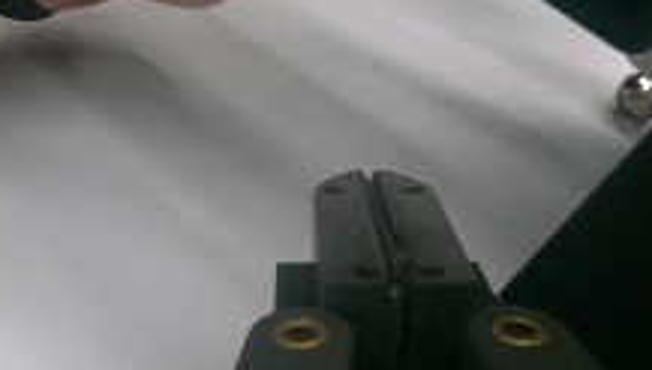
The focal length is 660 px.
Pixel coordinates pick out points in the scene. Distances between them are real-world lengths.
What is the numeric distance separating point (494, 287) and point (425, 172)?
34 millimetres

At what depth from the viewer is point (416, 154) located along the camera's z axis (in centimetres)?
15.6

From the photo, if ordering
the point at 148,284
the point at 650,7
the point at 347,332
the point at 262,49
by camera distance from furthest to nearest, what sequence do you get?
the point at 262,49, the point at 148,284, the point at 650,7, the point at 347,332

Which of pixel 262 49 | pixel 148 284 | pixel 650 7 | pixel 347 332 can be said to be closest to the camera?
pixel 347 332

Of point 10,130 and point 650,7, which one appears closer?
point 650,7

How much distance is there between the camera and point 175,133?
15.7 centimetres

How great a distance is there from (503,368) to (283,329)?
0.023 meters

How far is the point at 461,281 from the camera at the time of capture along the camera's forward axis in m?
0.077

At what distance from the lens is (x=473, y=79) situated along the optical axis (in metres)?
0.173

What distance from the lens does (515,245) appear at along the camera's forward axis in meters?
0.142

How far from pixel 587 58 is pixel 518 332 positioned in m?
0.132

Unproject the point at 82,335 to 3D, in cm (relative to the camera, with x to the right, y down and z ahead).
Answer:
(-4.7, 2.9, 12.5)

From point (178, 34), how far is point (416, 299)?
0.419 ft

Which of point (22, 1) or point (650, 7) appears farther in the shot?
point (22, 1)

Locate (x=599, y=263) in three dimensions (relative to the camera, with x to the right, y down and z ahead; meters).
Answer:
(0.034, 0.010, 0.082)

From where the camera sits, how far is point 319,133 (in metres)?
0.159

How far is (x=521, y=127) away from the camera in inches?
6.41

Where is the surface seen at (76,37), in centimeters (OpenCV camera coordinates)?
(-6.8, -4.0, 17.7)

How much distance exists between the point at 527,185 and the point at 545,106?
0.027m

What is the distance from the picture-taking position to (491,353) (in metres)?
0.065

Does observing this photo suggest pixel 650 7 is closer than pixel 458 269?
No

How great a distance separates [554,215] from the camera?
0.482ft

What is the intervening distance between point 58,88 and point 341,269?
11.6 cm
